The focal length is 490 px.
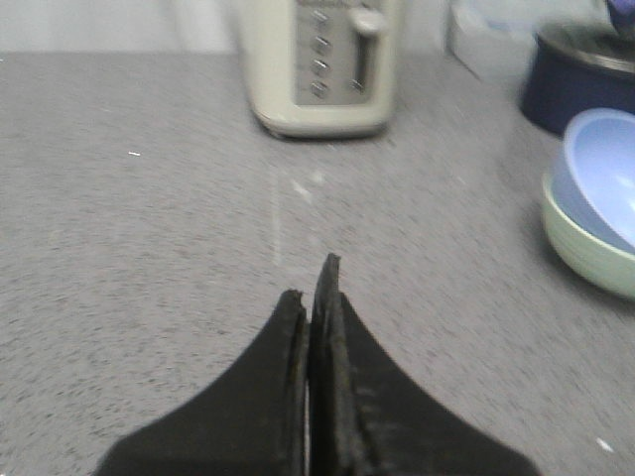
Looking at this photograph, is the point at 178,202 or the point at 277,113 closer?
the point at 178,202

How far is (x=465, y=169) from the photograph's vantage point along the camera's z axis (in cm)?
49.0

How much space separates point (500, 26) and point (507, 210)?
1.019ft

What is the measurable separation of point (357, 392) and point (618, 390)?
0.974ft

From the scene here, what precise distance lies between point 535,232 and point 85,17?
0.61 metres

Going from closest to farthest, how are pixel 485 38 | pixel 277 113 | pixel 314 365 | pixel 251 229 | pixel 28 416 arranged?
pixel 314 365 < pixel 28 416 < pixel 251 229 < pixel 277 113 < pixel 485 38

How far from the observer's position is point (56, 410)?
266mm

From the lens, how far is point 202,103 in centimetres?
57.5

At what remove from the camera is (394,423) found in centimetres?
6.4

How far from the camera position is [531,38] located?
63.2 centimetres

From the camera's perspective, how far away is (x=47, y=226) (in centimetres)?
38.5

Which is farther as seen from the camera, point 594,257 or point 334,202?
point 334,202

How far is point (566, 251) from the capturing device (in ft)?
1.15

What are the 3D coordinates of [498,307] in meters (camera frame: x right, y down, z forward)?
(0.127, 0.065, 0.344)

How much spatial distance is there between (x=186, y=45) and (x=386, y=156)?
1.211 ft

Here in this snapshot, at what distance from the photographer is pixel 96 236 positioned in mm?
379

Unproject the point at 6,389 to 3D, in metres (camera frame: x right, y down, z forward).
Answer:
(-0.174, 0.097, 0.274)

